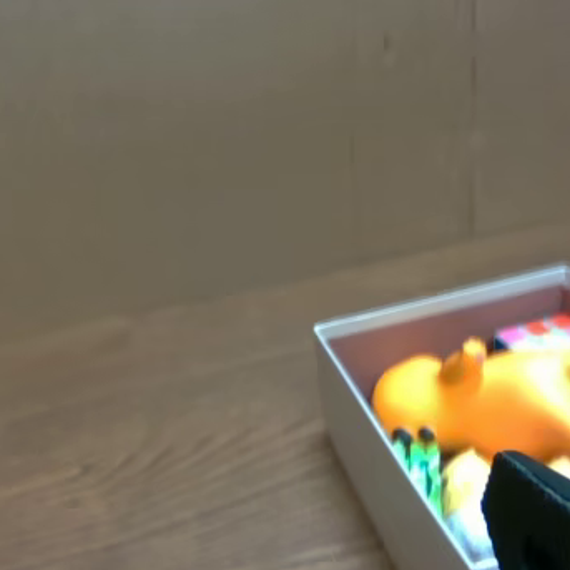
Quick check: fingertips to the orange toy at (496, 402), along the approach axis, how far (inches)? The orange toy at (496, 402): 6.8 inches.
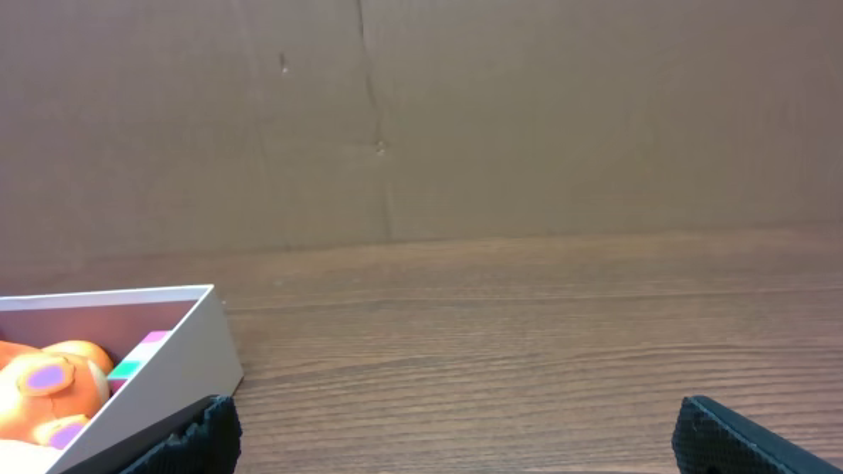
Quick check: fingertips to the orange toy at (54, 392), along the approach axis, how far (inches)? The orange toy at (54, 392): 5.9 inches.
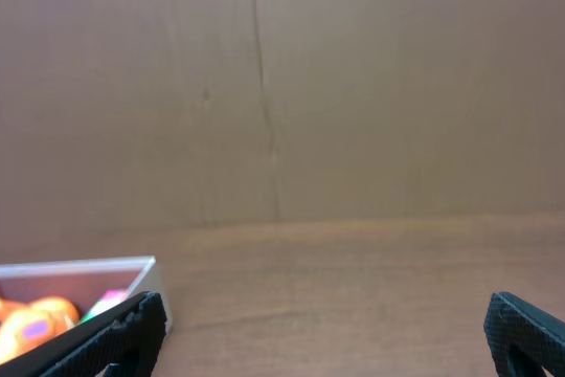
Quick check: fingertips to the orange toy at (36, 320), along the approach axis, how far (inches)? The orange toy at (36, 320): 5.8 inches.
